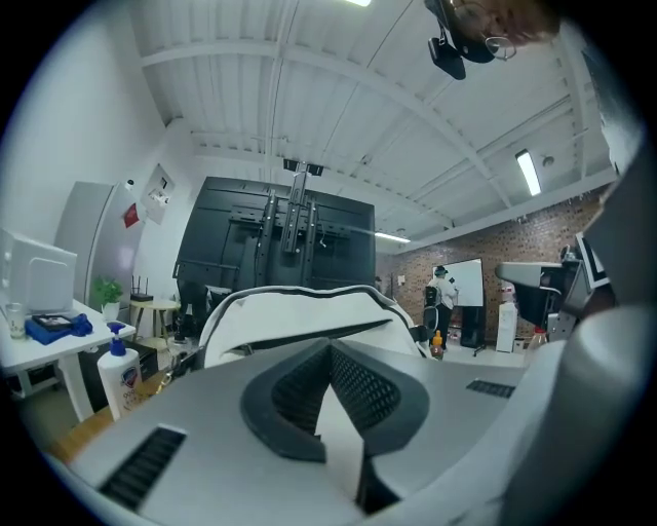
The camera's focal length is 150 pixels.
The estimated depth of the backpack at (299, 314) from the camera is 21.1 cm.
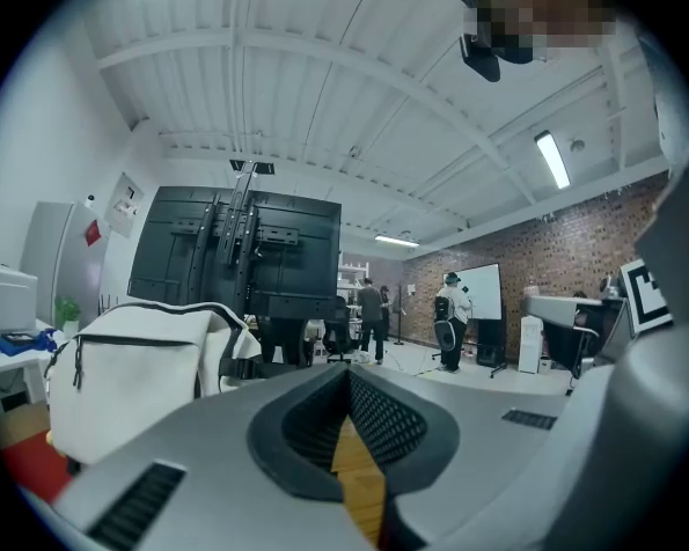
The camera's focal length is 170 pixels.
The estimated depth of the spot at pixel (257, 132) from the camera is 161.5 cm.
